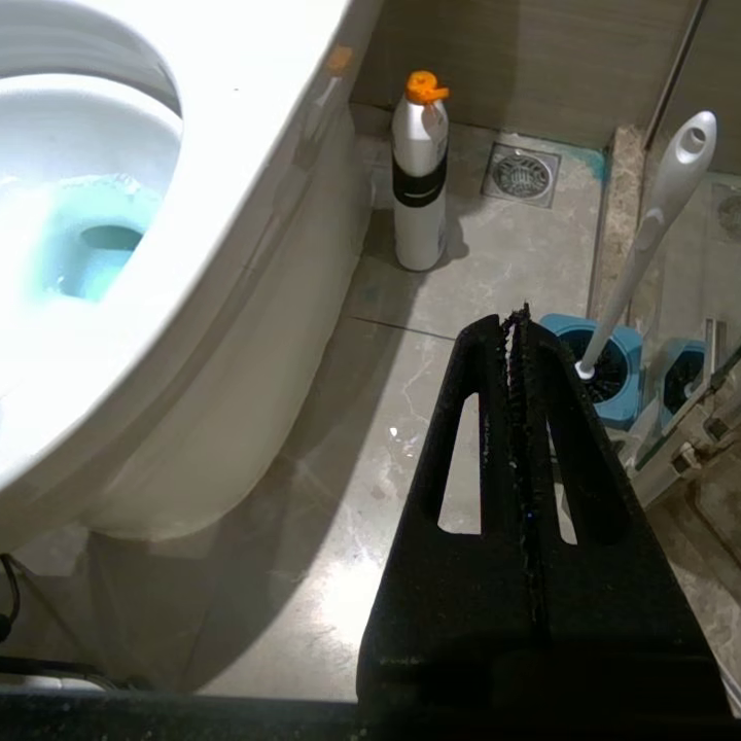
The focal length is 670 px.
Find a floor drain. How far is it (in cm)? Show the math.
Position in the image: (522, 171)
Edges: (488, 168), (554, 182)
Span in pixels = √((554 − 488)² + (182 − 168)²) = 67 px
Physical span ≈ 9.5 cm
Depth = focal length × physical span / span in pixels = 670 × 9.5 / 67 = 95.0 cm
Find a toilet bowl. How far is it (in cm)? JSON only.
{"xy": [73, 186], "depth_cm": 56.8}
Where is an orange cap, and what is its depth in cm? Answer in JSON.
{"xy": [421, 85], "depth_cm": 62.8}
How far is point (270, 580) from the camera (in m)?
0.674
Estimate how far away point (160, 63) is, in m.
0.444
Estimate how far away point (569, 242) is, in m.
0.882
